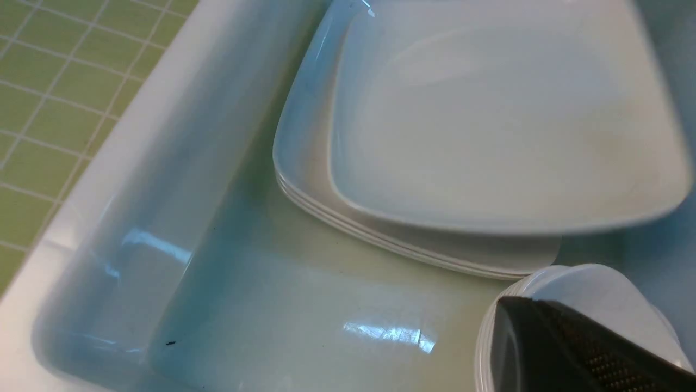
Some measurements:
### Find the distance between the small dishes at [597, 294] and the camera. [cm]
About 33.5 cm from the camera.

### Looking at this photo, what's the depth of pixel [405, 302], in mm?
Pixel [405, 302] sits about 367 mm away.

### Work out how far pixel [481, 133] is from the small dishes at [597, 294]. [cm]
It's about 15.8 cm.

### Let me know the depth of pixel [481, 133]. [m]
The camera is 0.419 m from pixel [481, 133].

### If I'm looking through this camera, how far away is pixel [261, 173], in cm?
I'd say 38.4 cm.

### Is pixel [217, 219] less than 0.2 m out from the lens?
no

